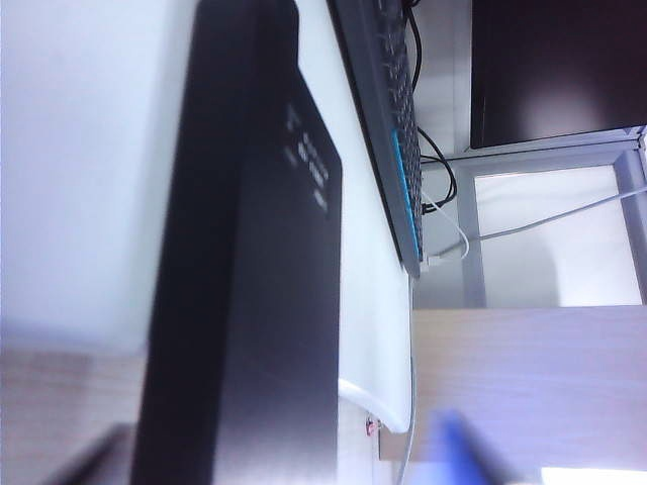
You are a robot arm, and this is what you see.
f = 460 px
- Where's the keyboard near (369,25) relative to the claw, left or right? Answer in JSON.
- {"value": "right"}
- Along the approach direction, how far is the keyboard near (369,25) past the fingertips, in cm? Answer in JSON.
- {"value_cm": 17.8}
